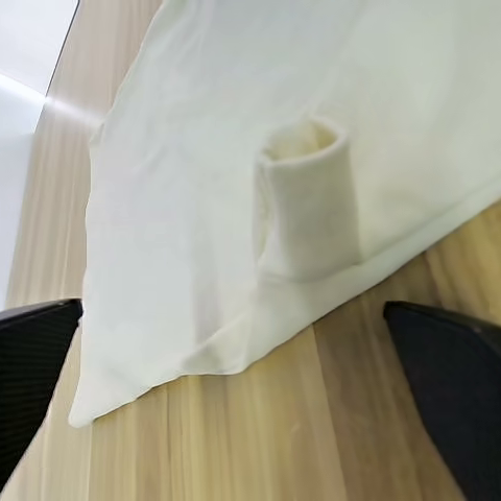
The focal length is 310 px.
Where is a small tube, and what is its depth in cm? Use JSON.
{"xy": [307, 203], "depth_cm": 8.5}
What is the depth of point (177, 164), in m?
0.200
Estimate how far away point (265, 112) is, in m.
0.146
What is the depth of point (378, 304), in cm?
9.6
